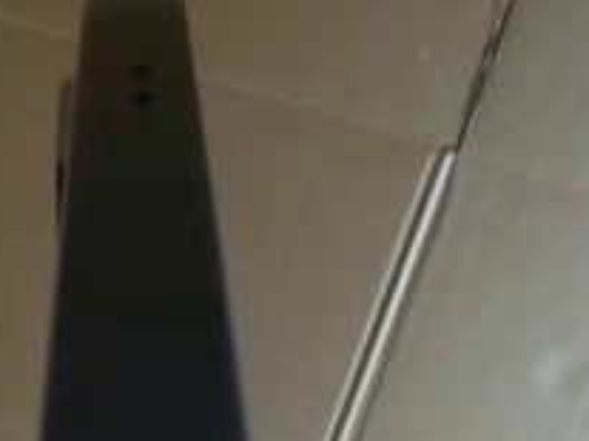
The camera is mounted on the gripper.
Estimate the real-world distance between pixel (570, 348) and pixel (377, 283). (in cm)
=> 17.9 centimetres
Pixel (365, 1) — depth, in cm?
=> 82.6 centimetres
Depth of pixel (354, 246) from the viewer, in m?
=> 0.846 metres
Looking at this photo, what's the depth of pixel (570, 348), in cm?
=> 86.7 centimetres
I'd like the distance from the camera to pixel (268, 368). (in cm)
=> 85.6 centimetres
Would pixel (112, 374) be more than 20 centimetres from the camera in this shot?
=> No
